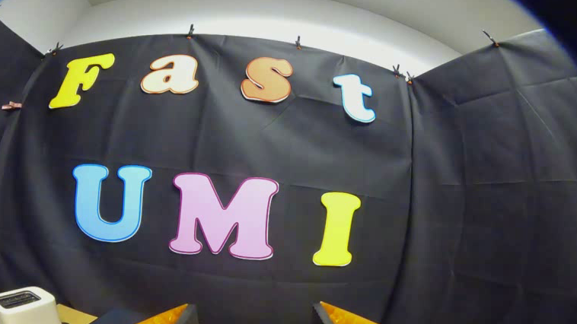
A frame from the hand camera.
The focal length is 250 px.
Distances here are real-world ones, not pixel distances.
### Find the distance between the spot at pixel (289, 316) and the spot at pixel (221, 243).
413 millimeters

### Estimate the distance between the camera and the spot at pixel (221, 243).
772 millimeters

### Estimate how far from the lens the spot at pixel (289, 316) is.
752 millimeters

